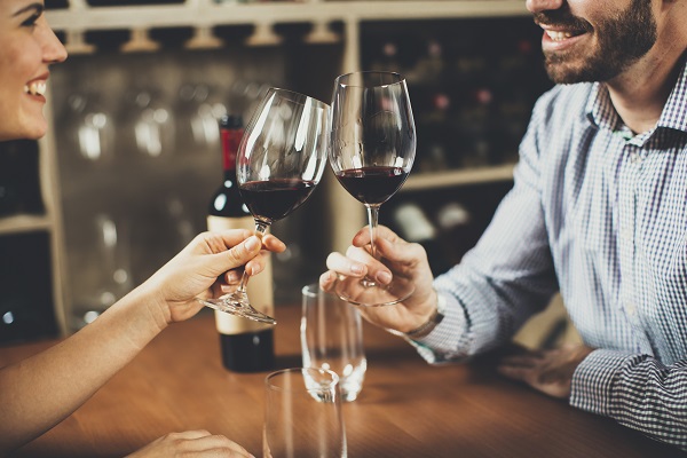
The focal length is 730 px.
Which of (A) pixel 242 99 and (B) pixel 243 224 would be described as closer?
(B) pixel 243 224

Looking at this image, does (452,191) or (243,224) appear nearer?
(243,224)

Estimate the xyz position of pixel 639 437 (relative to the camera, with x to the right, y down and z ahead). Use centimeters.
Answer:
(40, 29, 99)

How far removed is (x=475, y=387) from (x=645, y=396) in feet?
0.84

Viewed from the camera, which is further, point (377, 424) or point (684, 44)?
point (684, 44)

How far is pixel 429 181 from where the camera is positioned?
93.0 inches

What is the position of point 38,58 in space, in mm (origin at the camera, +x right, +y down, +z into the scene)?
(-387, -215, 921)

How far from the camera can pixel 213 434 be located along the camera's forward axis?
3.24 ft

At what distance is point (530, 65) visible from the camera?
8.51 feet

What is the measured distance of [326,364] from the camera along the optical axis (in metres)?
1.13

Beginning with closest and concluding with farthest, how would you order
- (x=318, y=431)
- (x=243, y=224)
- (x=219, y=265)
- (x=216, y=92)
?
1. (x=318, y=431)
2. (x=219, y=265)
3. (x=243, y=224)
4. (x=216, y=92)

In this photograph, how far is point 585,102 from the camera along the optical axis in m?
1.41

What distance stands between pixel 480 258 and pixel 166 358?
2.12 ft

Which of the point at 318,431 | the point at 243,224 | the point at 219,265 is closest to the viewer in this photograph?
the point at 318,431

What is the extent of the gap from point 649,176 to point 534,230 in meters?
0.27

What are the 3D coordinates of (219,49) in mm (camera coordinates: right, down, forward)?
(-408, -589, 2391)

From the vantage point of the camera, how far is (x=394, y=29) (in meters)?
2.49

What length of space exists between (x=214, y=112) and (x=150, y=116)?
21 centimetres

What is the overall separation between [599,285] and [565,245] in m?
0.10

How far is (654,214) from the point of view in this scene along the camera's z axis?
125 centimetres

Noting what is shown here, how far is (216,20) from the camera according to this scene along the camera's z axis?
1969mm

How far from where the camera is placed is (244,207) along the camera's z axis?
119cm

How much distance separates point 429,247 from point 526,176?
90cm
